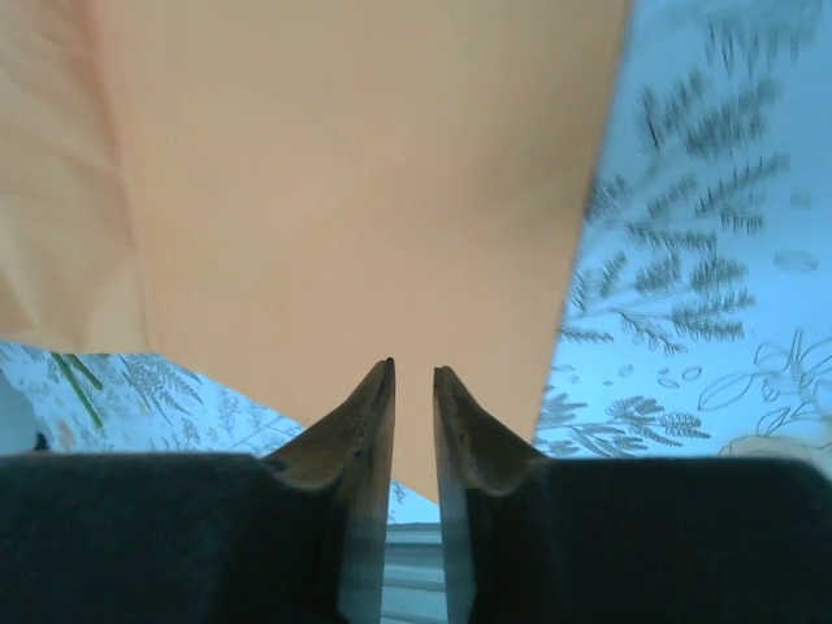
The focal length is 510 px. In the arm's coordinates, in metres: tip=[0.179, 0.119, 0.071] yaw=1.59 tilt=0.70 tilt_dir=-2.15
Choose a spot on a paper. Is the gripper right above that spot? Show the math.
Paper: at (351, 169)
Going straight down, the gripper lands at: (513, 291)
Offset right in the picture ≈ -0.077 m
Offset up in the picture ≈ 0.036 m
Picture right, in the arm's axes = (cos(yaw), sin(yaw)) = (cos(1.59), sin(1.59)) = (-0.019, 1.000)
Picture up, in the arm's axes = (-sin(yaw), cos(yaw)) = (-1.000, -0.019)
Move = offset right × picture right + offset up × picture up = -0.077 × (-0.019, 1.000) + 0.036 × (-1.000, -0.019) = (-0.035, -0.078) m
New position = tip + move = (0.179, 0.119) + (-0.035, -0.078) = (0.144, 0.041) m
Length of the move = √((-0.035)² + (-0.078)²) = 0.085 m
Lined up (within 0.02 m)? 0.085 ≥ 0.02, so no
